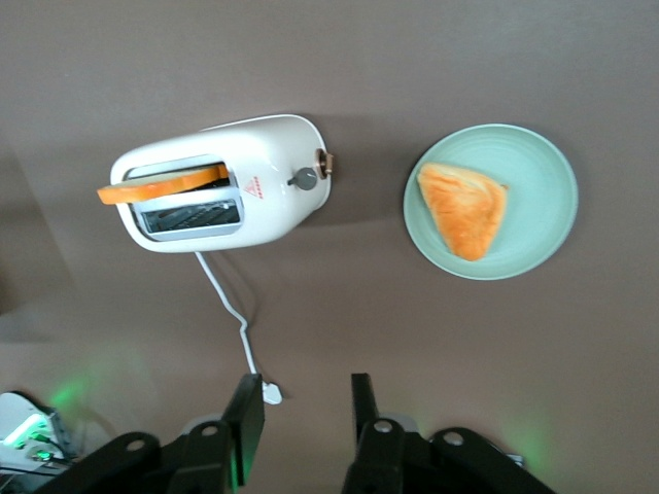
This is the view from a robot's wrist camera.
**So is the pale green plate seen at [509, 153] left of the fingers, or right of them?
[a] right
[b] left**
a

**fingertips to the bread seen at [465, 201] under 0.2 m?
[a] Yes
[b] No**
b

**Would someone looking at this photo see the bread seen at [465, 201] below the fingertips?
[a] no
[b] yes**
a

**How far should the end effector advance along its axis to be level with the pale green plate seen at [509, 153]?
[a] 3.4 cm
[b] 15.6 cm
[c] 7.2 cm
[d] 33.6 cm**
d

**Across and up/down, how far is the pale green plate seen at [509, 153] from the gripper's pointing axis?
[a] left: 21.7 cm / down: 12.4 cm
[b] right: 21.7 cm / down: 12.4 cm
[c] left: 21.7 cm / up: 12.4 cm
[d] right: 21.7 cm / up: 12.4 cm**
d

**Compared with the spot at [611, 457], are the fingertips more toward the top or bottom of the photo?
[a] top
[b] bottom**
a

